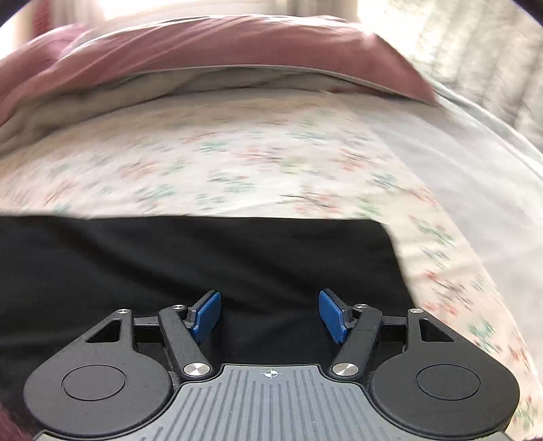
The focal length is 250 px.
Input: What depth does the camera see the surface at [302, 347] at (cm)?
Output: approx. 12.4 centimetres
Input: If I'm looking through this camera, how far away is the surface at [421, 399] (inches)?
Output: approx. 1.6 inches
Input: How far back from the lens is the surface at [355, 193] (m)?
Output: approx. 0.246 metres
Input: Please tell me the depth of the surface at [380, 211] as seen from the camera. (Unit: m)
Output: approx. 0.230 metres
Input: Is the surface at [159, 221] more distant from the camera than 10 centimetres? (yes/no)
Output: yes
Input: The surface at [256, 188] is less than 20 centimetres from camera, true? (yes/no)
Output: no
